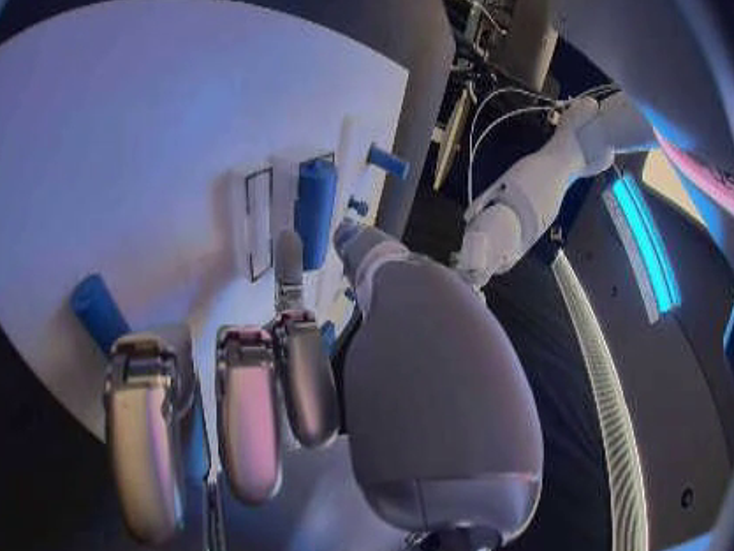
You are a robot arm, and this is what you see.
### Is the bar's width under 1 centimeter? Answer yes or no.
no

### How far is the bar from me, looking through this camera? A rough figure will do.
14 centimeters

